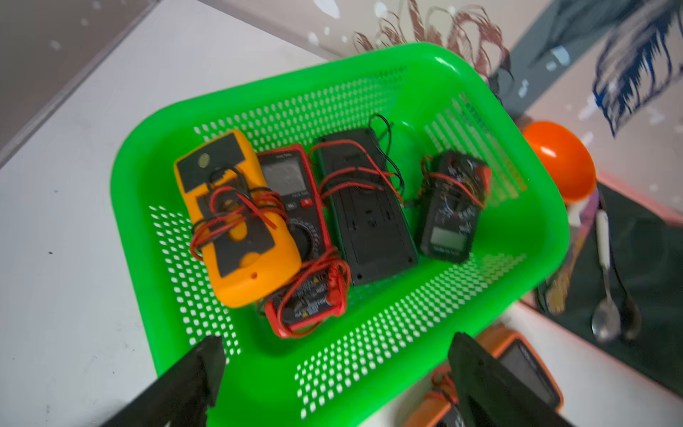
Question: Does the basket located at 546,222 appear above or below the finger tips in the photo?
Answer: above

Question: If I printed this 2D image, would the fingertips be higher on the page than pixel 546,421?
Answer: yes

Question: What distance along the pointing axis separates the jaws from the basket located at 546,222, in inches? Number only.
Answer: 5.9

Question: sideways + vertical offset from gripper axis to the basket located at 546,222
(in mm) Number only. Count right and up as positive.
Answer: 214, -34

